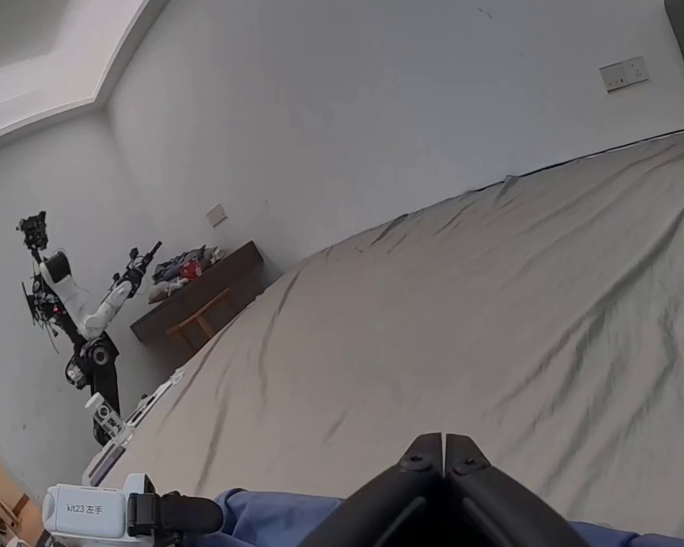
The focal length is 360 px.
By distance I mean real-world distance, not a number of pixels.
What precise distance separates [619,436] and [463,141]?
4.129 feet

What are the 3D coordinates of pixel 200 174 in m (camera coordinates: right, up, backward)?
(-0.884, 0.587, -2.051)

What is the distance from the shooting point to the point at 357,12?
3.961 feet

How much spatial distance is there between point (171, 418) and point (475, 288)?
81.8 centimetres

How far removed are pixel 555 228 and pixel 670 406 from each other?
0.507 meters

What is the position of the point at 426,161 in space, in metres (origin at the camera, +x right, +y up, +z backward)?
(0.326, 0.456, -1.366)

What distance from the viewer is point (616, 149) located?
37.82 inches

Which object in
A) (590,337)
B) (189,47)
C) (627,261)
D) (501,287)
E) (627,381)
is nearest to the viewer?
(627,381)

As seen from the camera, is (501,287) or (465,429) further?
(501,287)

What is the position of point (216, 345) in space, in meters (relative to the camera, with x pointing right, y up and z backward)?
(-0.472, -0.252, -1.268)

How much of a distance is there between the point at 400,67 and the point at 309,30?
46.4 cm

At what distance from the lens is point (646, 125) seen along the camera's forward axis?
853 mm

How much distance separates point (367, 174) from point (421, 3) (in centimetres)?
75.3

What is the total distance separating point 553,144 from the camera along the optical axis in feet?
3.535

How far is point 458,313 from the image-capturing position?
0.535 metres

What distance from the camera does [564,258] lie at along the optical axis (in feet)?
1.627

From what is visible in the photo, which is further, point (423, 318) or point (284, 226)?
point (284, 226)

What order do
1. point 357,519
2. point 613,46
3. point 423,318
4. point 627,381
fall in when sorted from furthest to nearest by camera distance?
point 613,46 > point 423,318 > point 627,381 > point 357,519

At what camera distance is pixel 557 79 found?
0.967 m

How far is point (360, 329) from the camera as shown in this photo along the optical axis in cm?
69.0

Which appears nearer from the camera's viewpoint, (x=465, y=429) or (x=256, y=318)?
(x=465, y=429)

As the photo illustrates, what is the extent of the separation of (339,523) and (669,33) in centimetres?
150.0

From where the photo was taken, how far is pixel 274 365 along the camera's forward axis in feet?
2.512
